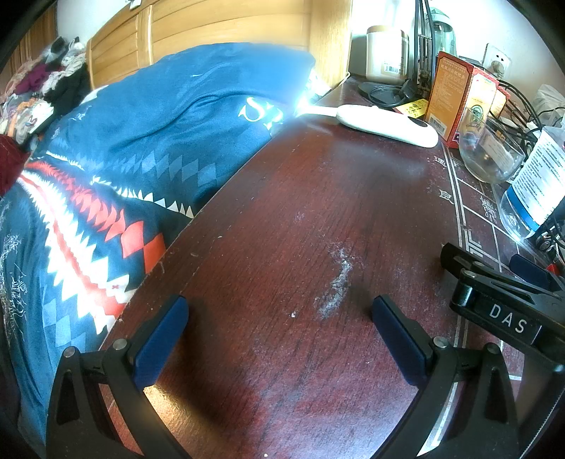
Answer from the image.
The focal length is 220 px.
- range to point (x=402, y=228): 7 in
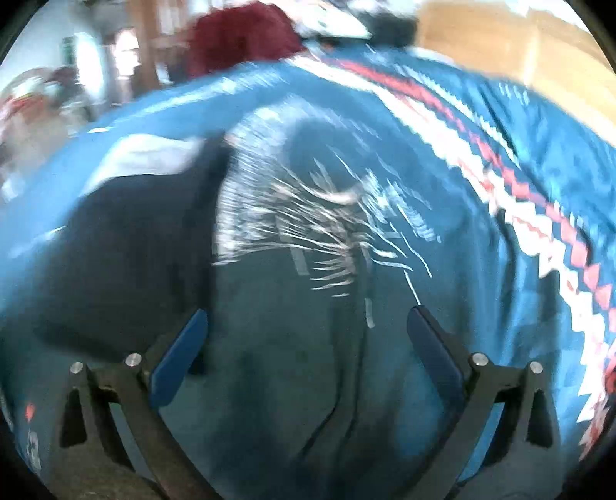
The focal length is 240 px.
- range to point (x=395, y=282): 6 in
